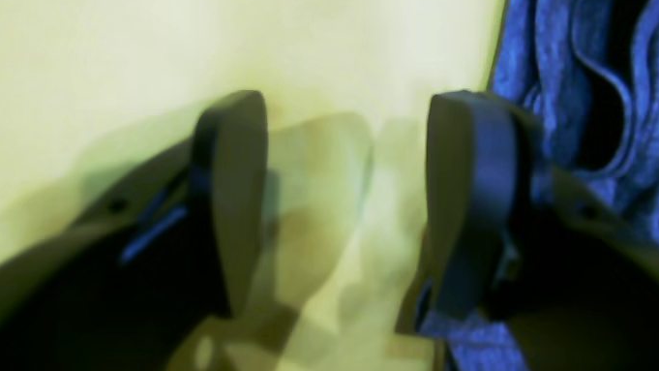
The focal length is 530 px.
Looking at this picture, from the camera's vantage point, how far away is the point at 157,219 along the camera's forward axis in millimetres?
82

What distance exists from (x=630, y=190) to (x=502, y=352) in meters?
0.083

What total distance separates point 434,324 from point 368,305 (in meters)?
0.023

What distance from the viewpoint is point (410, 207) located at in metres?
0.153

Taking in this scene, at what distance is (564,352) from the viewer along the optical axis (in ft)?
0.266

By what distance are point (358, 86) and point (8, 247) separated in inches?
3.36

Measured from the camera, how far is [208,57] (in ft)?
0.387

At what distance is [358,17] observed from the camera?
0.132 metres

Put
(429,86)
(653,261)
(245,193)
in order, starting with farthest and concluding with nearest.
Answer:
(429,86) → (245,193) → (653,261)

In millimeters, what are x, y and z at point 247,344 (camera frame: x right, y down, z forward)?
(-21, 41, 139)

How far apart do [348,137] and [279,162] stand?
20 millimetres

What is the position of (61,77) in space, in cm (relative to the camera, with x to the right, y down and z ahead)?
(-5.3, -2.1, 10.7)

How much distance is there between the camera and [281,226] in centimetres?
13.6

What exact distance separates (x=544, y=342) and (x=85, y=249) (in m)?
0.071

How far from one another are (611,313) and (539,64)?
10.4 cm

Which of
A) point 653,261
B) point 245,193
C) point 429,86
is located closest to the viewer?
point 653,261

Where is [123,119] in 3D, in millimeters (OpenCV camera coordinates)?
(-43, -14, 113)

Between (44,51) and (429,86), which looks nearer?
(44,51)

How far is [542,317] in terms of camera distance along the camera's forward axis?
3.34 inches

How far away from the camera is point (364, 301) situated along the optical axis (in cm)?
15.3

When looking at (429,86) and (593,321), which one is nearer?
(593,321)

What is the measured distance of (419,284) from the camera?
16.1 cm

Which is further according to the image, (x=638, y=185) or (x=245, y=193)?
(x=638, y=185)
